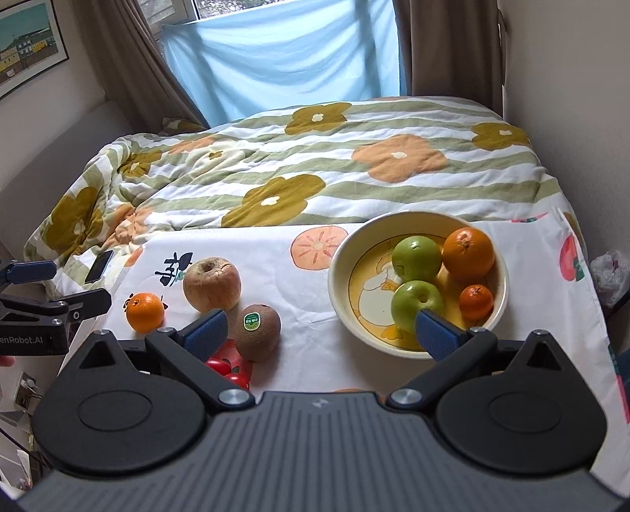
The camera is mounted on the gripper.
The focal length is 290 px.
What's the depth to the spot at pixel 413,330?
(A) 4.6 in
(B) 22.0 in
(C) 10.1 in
(C) 10.1 in

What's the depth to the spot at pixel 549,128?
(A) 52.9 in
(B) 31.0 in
(B) 31.0 in

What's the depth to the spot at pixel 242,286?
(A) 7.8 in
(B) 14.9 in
(B) 14.9 in

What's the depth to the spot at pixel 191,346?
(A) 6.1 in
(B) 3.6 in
(B) 3.6 in

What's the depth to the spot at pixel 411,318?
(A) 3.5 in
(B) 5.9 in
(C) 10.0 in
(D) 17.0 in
(C) 10.0 in

